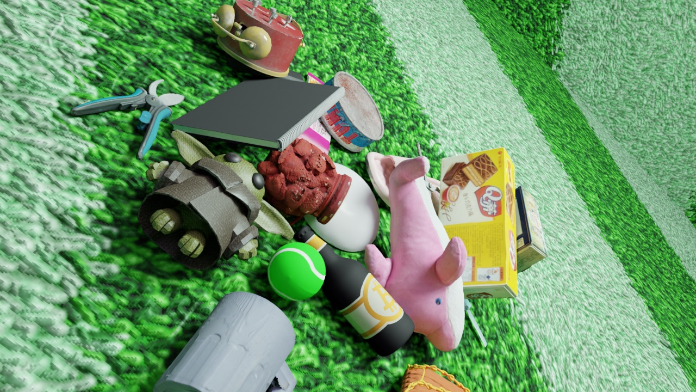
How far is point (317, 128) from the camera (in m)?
0.810
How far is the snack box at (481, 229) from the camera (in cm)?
78.4
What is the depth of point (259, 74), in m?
0.784
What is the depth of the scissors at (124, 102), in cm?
56.8
